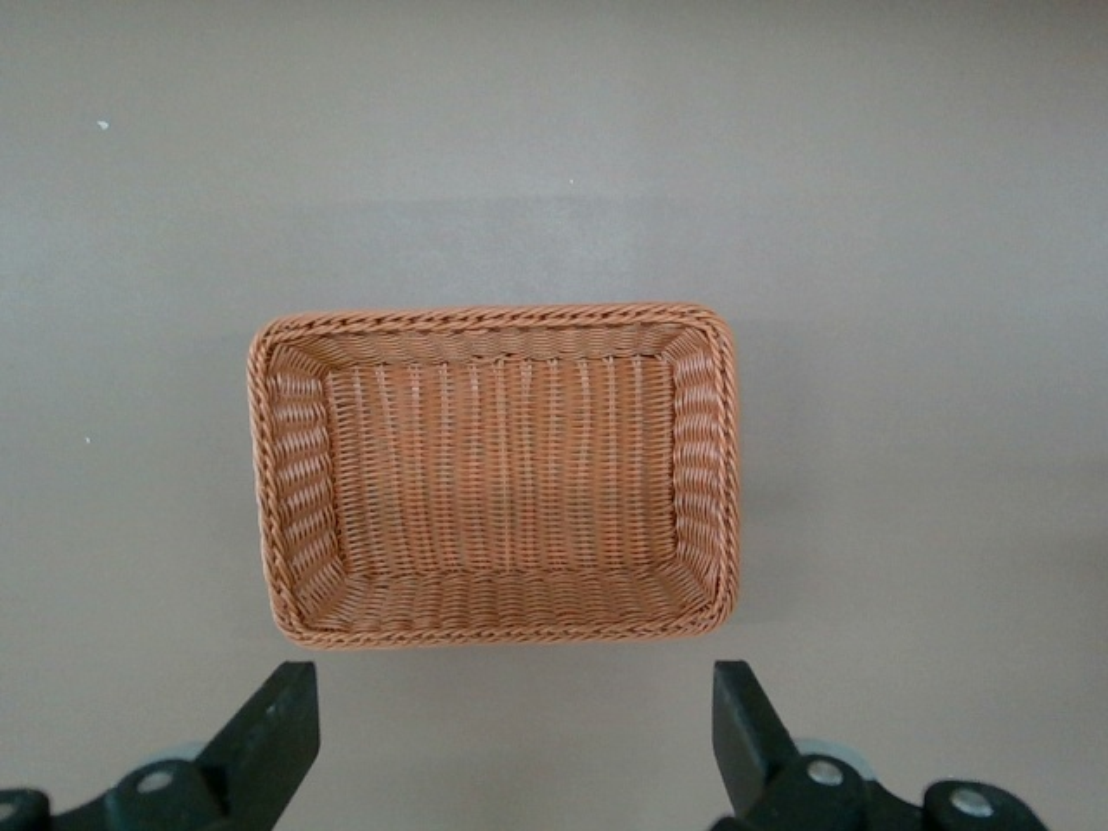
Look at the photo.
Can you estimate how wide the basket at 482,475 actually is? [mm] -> In reality, the basket at 482,475 is 238 mm wide.
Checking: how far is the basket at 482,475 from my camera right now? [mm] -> The distance from the camera to the basket at 482,475 is 534 mm.
